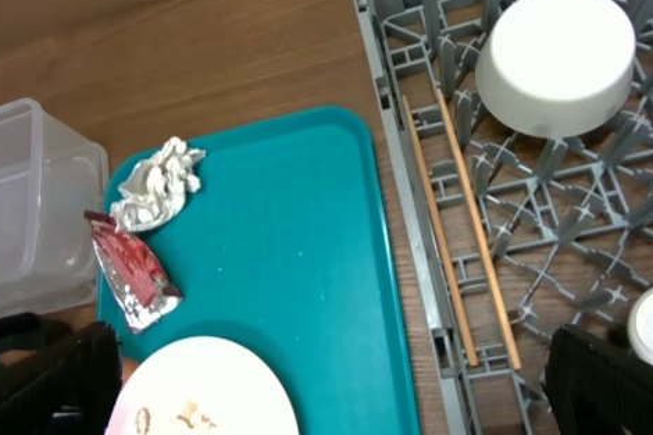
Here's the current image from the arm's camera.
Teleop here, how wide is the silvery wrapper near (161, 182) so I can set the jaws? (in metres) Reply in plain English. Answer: Close to 0.068 meters.
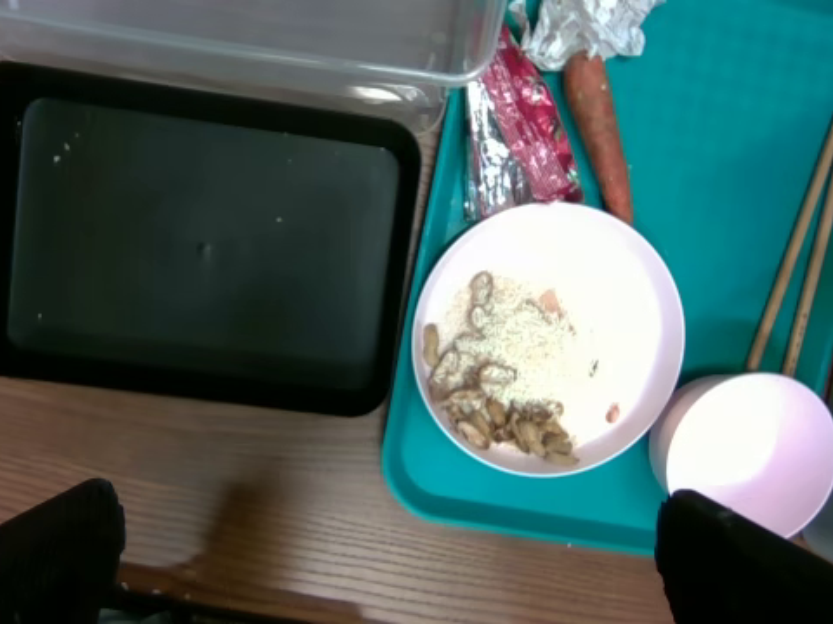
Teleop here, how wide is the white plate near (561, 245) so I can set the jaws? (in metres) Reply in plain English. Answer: Close to 0.186 meters.
